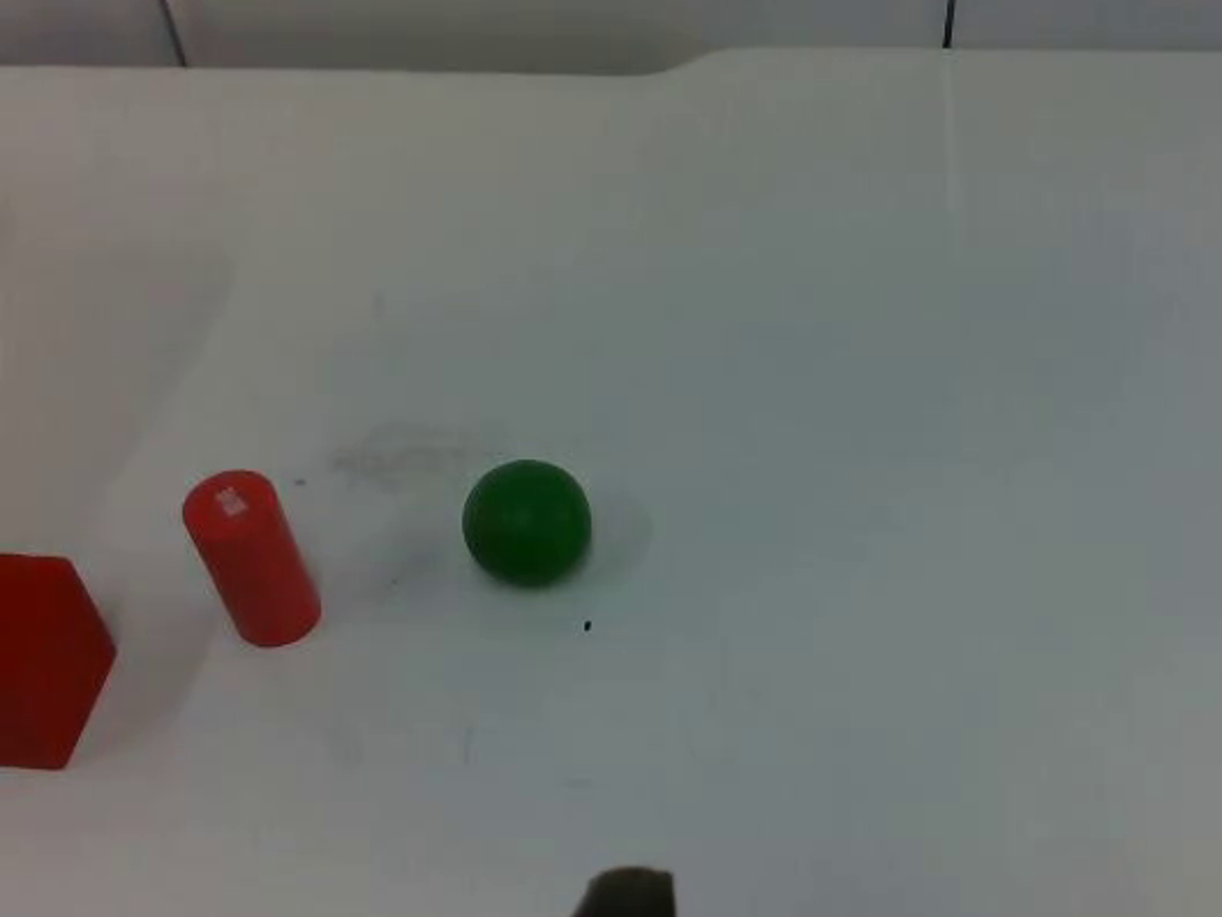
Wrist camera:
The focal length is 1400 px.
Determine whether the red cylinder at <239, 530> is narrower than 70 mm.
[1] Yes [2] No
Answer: [1]
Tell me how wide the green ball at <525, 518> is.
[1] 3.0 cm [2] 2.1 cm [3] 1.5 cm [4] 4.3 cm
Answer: [4]
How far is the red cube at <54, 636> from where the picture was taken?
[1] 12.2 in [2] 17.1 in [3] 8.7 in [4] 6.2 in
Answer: [2]
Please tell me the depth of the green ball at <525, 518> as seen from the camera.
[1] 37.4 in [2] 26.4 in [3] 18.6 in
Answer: [3]
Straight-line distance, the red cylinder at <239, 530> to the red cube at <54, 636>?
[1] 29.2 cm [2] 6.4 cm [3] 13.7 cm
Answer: [2]
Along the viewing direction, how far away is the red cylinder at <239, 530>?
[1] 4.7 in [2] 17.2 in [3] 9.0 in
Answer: [2]
